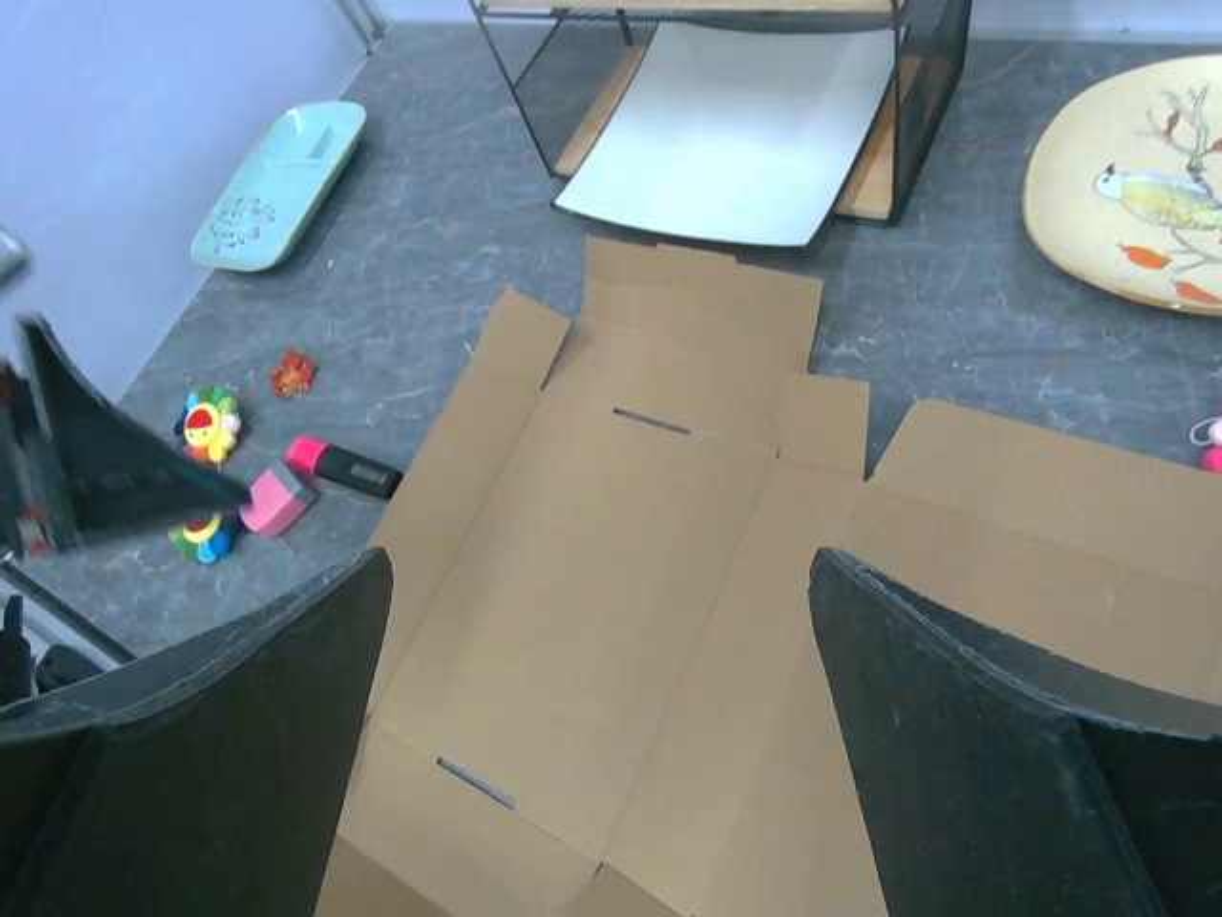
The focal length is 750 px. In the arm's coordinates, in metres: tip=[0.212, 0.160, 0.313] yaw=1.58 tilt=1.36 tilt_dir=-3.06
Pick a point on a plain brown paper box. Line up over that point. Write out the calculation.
Plain brown paper box: at (604, 734)
Going straight down, the gripper lands at: (782, 746)
Error right in the image ~ -0.101 m
Error up in the image ~ 0.011 m
Image right, in the arm's axes = (cos(yaw), sin(yaw)) = (cos(1.58), sin(1.58)) = (-0.009, 1.000)
Image up, in the arm's axes = (-sin(yaw), cos(yaw)) = (-1.000, -0.009)
Move = error right * image right + error up * image up = -0.101 * (-0.009, 1.000) + 0.011 * (-1.000, -0.009) = (-0.010, -0.101) m
Target = tip + move = (0.212, 0.160) + (-0.010, -0.101) = (0.202, 0.059) m
Length of the move = sqrt((-0.010)**2 + (-0.101)**2) = 0.101 m
Lined up before the move (within 0.02 m)? 0.101 >= 0.02, so no
